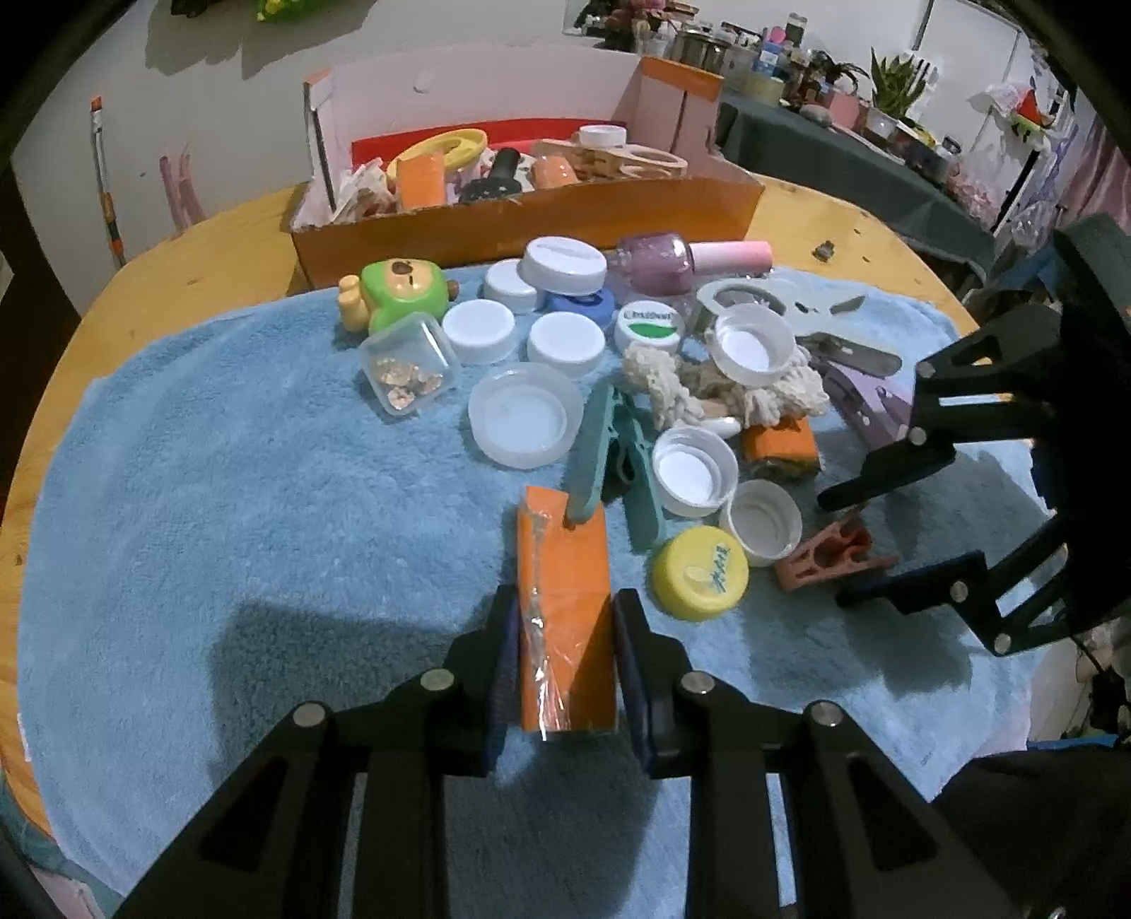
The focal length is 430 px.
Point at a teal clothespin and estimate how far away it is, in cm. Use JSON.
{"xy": [610, 464], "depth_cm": 14.3}
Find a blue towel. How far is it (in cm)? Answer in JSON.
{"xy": [245, 543], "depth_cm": 12.6}
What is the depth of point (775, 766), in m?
0.064
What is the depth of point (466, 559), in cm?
13.4
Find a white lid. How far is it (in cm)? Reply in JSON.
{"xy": [567, 266], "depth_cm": 17.3}
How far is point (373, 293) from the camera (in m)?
0.147
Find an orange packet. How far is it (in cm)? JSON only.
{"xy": [567, 674], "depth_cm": 10.7}
